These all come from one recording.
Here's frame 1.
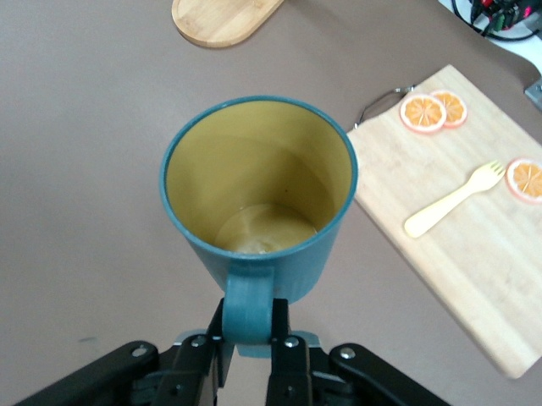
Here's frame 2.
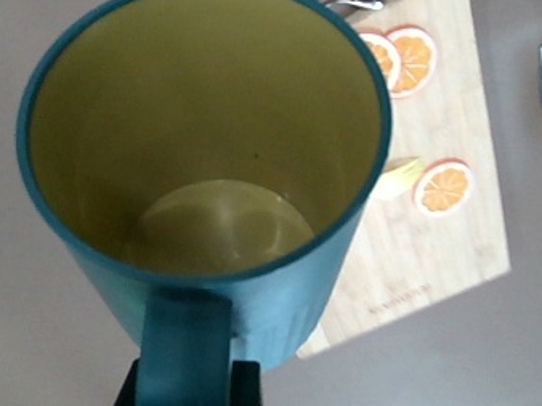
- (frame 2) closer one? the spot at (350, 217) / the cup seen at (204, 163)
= spot at (350, 217)
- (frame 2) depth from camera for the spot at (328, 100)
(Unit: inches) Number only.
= 6.2
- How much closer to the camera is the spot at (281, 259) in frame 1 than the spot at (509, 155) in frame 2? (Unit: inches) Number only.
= 18.7
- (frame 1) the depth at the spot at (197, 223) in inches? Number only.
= 6.7
